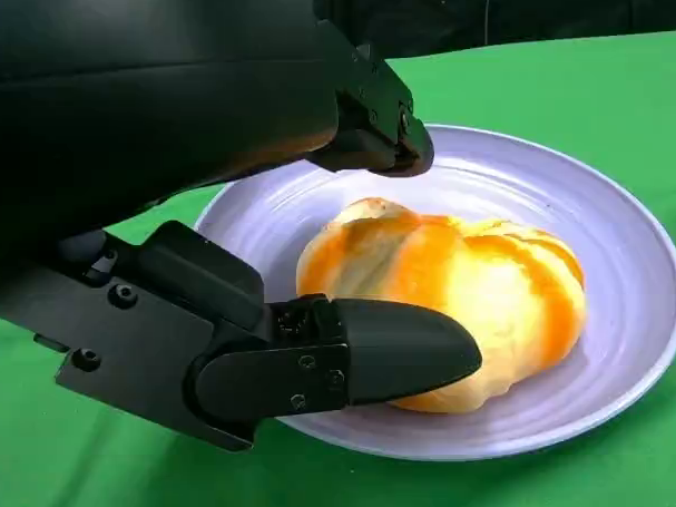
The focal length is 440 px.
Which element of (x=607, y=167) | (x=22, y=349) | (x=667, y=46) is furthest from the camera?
(x=667, y=46)

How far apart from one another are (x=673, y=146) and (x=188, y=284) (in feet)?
0.97

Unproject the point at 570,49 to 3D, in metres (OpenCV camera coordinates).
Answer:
(0.219, -0.192, 0.407)

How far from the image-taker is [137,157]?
0.06m

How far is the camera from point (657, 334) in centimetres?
14.5

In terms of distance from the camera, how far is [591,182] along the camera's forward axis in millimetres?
201

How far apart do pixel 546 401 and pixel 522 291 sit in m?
0.04

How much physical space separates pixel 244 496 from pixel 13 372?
0.12m

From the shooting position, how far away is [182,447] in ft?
0.48

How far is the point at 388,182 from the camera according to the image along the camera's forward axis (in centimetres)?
24.5

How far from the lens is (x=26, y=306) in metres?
0.07

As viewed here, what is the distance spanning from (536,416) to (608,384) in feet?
0.09

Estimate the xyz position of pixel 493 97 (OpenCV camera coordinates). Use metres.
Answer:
(0.121, -0.122, 0.340)

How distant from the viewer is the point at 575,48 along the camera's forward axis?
0.41 m

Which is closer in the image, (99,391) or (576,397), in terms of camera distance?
(99,391)

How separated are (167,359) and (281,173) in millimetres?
168

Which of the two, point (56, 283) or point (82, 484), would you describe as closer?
point (56, 283)

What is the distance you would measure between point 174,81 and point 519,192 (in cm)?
19.7

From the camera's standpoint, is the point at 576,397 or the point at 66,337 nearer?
the point at 66,337

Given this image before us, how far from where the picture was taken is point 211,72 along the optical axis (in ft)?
0.21

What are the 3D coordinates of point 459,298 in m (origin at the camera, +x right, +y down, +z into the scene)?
(0.037, 0.014, 0.133)

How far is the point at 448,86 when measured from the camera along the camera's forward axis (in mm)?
366

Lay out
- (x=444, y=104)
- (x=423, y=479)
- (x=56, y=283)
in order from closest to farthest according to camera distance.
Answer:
(x=56, y=283), (x=423, y=479), (x=444, y=104)
